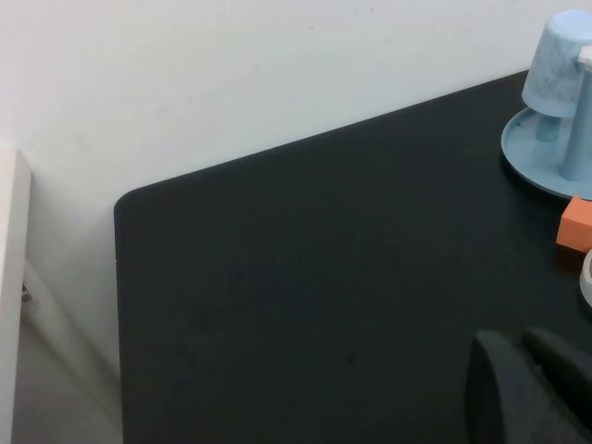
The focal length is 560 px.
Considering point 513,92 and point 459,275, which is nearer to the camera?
point 459,275

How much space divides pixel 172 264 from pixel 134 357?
110 mm

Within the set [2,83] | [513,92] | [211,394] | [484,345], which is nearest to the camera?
[484,345]

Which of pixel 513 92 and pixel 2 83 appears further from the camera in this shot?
pixel 513 92

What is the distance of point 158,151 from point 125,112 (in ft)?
0.201

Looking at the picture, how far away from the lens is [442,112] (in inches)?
27.37

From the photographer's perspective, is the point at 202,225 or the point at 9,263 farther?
the point at 202,225

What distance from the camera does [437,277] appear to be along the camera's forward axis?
50.7cm

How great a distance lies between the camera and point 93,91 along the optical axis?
1.944 ft

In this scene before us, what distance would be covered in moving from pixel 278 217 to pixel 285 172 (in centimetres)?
7.8

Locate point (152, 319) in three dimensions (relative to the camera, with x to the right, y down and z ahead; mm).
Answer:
(-135, 85, 523)

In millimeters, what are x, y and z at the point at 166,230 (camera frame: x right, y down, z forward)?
(-142, 4, 611)

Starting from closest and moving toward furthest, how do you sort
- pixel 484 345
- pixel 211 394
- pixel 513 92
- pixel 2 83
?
pixel 484 345 → pixel 211 394 → pixel 2 83 → pixel 513 92

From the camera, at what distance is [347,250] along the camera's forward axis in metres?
0.549

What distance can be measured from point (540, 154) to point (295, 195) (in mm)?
264

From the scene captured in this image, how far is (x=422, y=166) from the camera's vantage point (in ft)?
2.051

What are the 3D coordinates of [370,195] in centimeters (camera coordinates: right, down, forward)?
(7.7, -3.4, 60.2)

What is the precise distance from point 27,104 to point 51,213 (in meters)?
0.142

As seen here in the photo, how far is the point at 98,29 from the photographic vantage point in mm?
555

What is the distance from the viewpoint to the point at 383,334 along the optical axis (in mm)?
472

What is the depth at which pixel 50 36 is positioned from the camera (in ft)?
1.789

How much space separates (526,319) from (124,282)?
374 mm

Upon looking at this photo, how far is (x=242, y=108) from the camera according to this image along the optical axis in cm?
65.7
